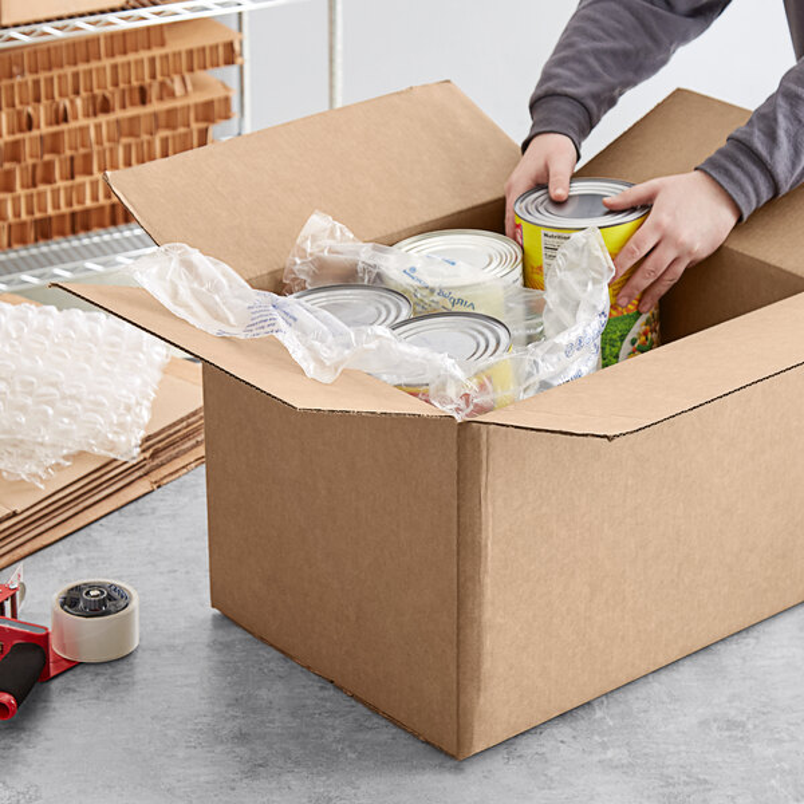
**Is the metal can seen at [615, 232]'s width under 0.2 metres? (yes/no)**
yes

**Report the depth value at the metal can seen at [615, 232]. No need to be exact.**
about 2.4 metres

